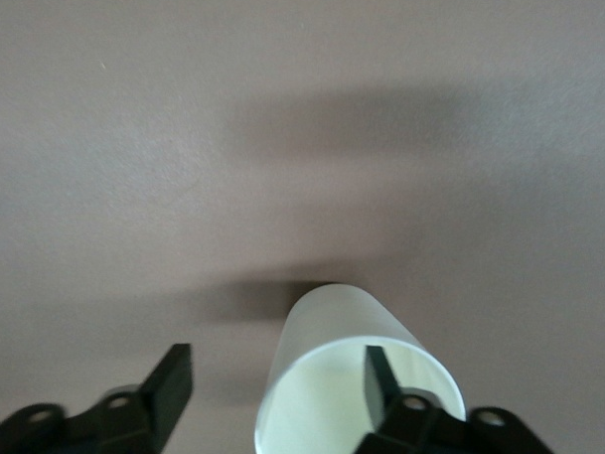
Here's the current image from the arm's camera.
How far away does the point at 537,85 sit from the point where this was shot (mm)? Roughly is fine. 198 mm
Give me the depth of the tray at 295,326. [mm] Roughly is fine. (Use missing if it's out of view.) missing
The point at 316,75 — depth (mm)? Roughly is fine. 194 mm
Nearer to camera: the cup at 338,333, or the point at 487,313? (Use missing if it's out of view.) The cup at 338,333
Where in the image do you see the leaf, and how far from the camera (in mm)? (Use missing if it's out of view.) missing
